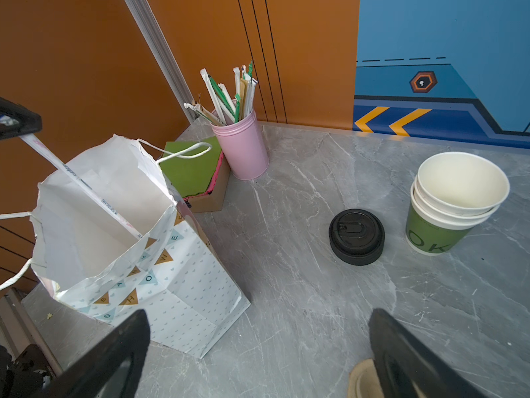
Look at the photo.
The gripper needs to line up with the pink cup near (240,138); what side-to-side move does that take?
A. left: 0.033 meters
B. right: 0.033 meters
A
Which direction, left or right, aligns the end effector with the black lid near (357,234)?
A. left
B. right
B
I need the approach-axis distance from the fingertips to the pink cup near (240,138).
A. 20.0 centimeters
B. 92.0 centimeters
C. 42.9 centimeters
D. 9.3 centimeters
C
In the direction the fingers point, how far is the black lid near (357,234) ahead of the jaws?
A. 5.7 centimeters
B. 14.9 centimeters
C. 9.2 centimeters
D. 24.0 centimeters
D
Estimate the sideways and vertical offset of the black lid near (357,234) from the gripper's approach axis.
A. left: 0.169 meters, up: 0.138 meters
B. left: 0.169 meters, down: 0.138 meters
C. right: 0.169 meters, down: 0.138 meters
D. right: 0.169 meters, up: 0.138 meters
C
